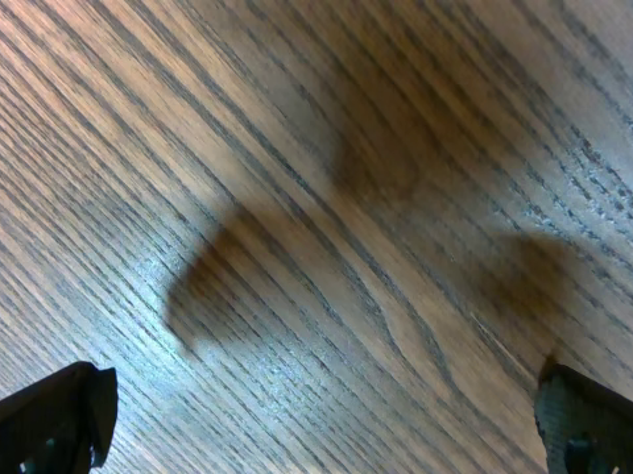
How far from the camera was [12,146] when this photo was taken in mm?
103

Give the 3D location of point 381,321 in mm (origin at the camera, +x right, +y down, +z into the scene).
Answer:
(15, 20, 101)

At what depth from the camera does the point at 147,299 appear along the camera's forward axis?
11.0 centimetres

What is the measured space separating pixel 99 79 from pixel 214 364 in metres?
0.074

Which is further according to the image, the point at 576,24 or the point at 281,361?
the point at 281,361

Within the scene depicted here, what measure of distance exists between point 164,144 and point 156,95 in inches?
0.42

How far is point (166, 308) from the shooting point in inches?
4.33

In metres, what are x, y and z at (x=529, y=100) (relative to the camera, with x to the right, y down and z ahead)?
(0.041, -0.026, 0.082)

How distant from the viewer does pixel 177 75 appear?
0.091 meters

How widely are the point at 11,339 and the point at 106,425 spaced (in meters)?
0.053

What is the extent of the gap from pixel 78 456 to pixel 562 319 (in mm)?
105

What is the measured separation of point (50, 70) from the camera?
3.77 inches

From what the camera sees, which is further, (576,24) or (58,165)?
(58,165)

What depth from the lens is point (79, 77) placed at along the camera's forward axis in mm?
95

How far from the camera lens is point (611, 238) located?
0.285 feet

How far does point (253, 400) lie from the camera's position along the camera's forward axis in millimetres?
114

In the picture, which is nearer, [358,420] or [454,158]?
[454,158]

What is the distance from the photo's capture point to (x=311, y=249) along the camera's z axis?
0.323 ft

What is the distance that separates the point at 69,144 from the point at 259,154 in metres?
0.047

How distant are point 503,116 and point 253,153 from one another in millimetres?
51

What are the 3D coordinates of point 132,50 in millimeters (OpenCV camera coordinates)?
(-40, -40, 91)
